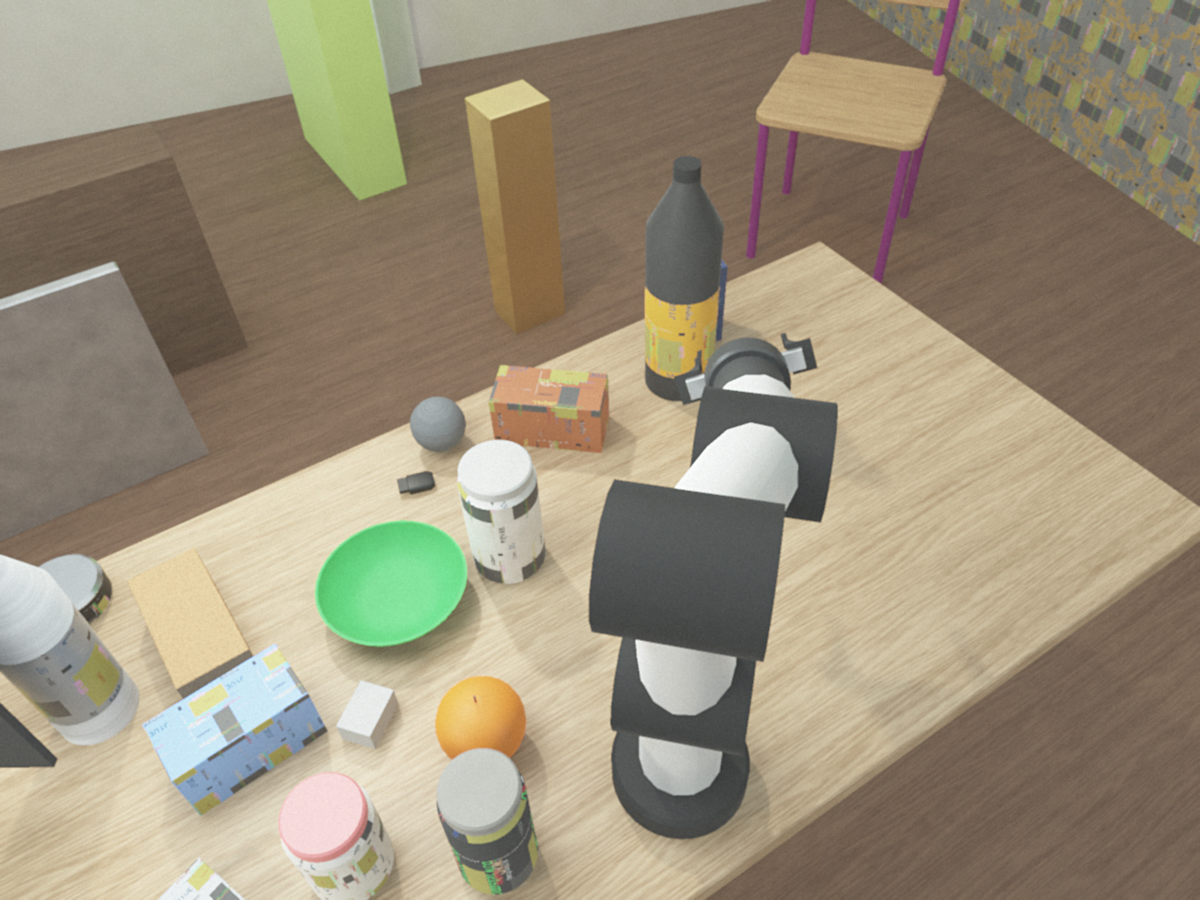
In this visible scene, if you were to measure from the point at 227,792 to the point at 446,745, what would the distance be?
210 millimetres

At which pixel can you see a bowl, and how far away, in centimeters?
[390,583], 101.5 centimeters

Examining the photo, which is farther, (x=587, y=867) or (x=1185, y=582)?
(x=1185, y=582)

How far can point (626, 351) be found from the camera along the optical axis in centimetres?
126.8

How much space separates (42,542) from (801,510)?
2059 millimetres

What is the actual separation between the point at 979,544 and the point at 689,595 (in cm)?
62.9

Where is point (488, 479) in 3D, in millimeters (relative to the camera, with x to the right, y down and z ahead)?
(-109, 29, 916)

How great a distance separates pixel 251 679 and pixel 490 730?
0.23 meters

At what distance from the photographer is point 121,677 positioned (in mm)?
900

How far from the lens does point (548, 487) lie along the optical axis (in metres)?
1.11

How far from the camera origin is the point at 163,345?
8.124ft

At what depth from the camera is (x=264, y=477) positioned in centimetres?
228.7

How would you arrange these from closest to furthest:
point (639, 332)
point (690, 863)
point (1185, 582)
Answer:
1. point (690, 863)
2. point (639, 332)
3. point (1185, 582)

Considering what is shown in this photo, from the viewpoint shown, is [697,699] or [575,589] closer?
[697,699]

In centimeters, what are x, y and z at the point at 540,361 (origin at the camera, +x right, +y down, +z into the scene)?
(-16.1, -24.0, 254.6)

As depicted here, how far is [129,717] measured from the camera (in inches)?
36.03

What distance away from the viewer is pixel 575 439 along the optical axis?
1130 millimetres

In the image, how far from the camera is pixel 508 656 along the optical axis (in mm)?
954
